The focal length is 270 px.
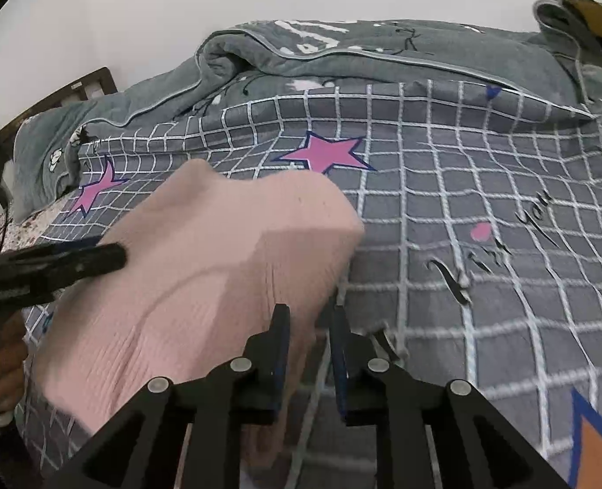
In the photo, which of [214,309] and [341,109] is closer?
[214,309]

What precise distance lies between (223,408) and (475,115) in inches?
15.50

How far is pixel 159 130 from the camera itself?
16.10 inches

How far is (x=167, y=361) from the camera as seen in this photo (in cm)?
10.9

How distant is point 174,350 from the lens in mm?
114

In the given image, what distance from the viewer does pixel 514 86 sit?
0.742 feet

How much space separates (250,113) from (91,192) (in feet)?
1.230

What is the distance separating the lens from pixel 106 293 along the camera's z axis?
137 mm

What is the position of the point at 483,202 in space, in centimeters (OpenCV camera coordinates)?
(17.0, -4.0, 21.1)

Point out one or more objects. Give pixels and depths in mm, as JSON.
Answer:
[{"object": "rumpled grey blanket", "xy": [348, 61], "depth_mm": 323}]

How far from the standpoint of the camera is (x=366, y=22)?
0.396m

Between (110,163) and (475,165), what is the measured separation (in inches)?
25.40

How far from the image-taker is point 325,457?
9.8cm

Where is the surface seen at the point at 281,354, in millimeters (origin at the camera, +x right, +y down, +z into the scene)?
(-7, 38, 88)

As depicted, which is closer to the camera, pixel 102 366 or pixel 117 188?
pixel 102 366

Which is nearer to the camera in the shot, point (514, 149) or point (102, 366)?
point (102, 366)

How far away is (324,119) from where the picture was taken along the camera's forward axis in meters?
0.348

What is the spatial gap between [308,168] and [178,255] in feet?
0.612
